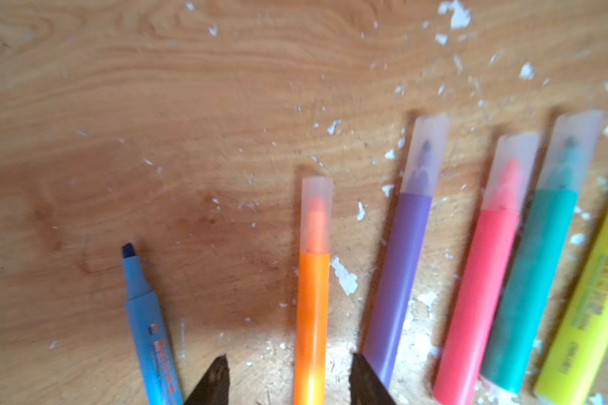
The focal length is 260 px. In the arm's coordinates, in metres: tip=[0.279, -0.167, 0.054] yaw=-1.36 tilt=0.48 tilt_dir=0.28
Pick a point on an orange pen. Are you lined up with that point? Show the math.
Orange pen: at (311, 339)
Spot straight below the gripper: (284, 323)
Error right in the picture ≈ 0.013 m
Error up in the picture ≈ -0.003 m
Picture right, in the arm's axes = (cos(yaw), sin(yaw)) = (cos(-1.36), sin(-1.36)) = (0.209, -0.978)
Picture up, in the arm's axes = (-sin(yaw), cos(yaw)) = (0.978, 0.209)
Move = error right × picture right + error up × picture up = 0.013 × (0.209, -0.978) + (-0.003) × (0.978, 0.209) = (0.000, -0.013) m
New position = tip + move = (0.279, -0.167) + (0.000, -0.013) = (0.279, -0.180) m
Length of the move = √(0.000² + (-0.013)²) = 0.013 m
Lined up (within 0.02 m)? 0.013 < 0.02, so yes
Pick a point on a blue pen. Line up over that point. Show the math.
Blue pen: at (148, 339)
Spot straight below the gripper: (284, 323)
Error right in the picture ≈ -0.068 m
Error up in the picture ≈ -0.004 m
Picture right, in the arm's axes = (cos(yaw), sin(yaw)) = (cos(-1.36), sin(-1.36)) = (0.209, -0.978)
Picture up, in the arm's axes = (-sin(yaw), cos(yaw)) = (0.978, 0.209)
Move = error right × picture right + error up × picture up = -0.068 × (0.209, -0.978) + (-0.004) × (0.978, 0.209) = (-0.018, 0.066) m
New position = tip + move = (0.279, -0.167) + (-0.018, 0.066) = (0.261, -0.101) m
Length of the move = √((-0.018)² + 0.066²) = 0.068 m
Lined up before moving (within 0.02 m)? 0.068 ≥ 0.02, so no
